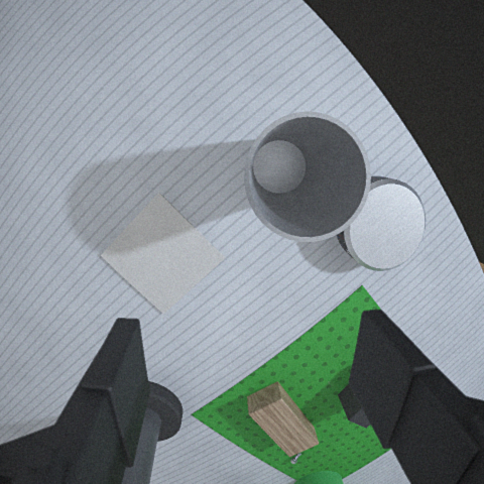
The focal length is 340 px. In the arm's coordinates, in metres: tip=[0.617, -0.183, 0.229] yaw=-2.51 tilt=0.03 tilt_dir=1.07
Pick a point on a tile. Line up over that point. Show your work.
Tile: at (162, 254)
Spot straight below the gripper: (233, 211)
Gap right in the picture ~ -0.066 m
Gap up in the picture ~ -0.040 m
Picture right, in the arm's axes = (cos(yaw), sin(yaw)) = (cos(-2.51), sin(-2.51)) = (-0.807, -0.590)
Picture up, in the arm's axes = (-sin(yaw), cos(yaw)) = (0.590, -0.807)
Move = gap right * picture right + gap up * picture up = -0.066 * (-0.807, -0.590) + (-0.040) * (0.590, -0.807) = (0.030, 0.071) m
New position = tip + move = (0.617, -0.183) + (0.030, 0.071) = (0.647, -0.112) m
Length of the move = sqrt(0.030**2 + 0.071**2) = 0.077 m
Already lined up (within 0.02 m)? 0.077 >= 0.02, so no
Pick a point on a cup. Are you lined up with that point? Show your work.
Cup: at (307, 176)
Spot straight below the gripper: (233, 211)
Gap right in the picture ~ 0.064 m
Gap up in the picture ~ 0.033 m
Picture right, in the arm's axes = (cos(yaw), sin(yaw)) = (cos(-2.51), sin(-2.51)) = (-0.807, -0.590)
Picture up, in the arm's axes = (-sin(yaw), cos(yaw)) = (0.590, -0.807)
Move = gap right * picture right + gap up * picture up = 0.064 * (-0.807, -0.590) + 0.033 * (0.590, -0.807) = (-0.032, -0.064) m
New position = tip + move = (0.617, -0.183) + (-0.032, -0.064) = (0.585, -0.247) m
Length of the move = sqrt((-0.032)**2 + (-0.064)**2) = 0.072 m
Lined up (within 0.02 m)? 0.072 >= 0.02, so no
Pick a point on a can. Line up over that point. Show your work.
Can: at (385, 226)
Spot straight below the gripper: (233, 211)
Gap right in the picture ~ 0.133 m
Gap up in the picture ~ -0.006 m
Picture right, in the arm's axes = (cos(yaw), sin(yaw)) = (cos(-2.51), sin(-2.51)) = (-0.807, -0.590)
Picture up, in the arm's axes = (-sin(yaw), cos(yaw)) = (0.590, -0.807)
Move = gap right * picture right + gap up * picture up = 0.133 * (-0.807, -0.590) + (-0.006) * (0.590, -0.807) = (-0.111, -0.074) m
New position = tip + move = (0.617, -0.183) + (-0.111, -0.074) = (0.506, -0.257) m
Length of the move = sqrt((-0.111)**2 + (-0.074)**2) = 0.133 m
Already lined up (within 0.02 m)? 0.133 >= 0.02, so no
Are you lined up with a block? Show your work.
Block: at (281, 419)
Spot straight below the gripper: (233, 211)
Gap right in the picture ~ 0.053 m
Gap up in the picture ~ -0.225 m
Picture right, in the arm's axes = (cos(yaw), sin(yaw)) = (cos(-2.51), sin(-2.51)) = (-0.807, -0.590)
Picture up, in the arm's axes = (-sin(yaw), cos(yaw)) = (0.590, -0.807)
Move = gap right * picture right + gap up * picture up = 0.053 * (-0.807, -0.590) + (-0.225) * (0.590, -0.807) = (-0.176, 0.150) m
New position = tip + move = (0.617, -0.183) + (-0.176, 0.150) = (0.441, -0.033) m
Length of the move = sqrt((-0.176)**2 + 0.150**2) = 0.231 m
Lined up (within 0.02 m)? 0.231 >= 0.02, so no
